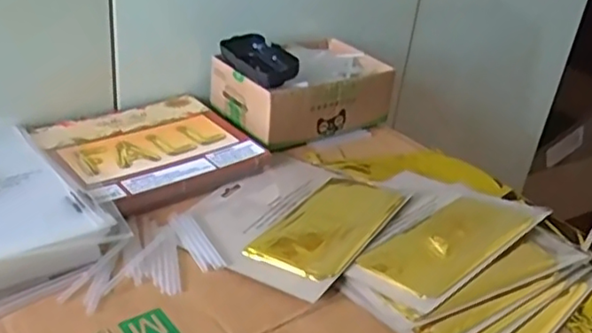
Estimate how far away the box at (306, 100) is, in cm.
75.7
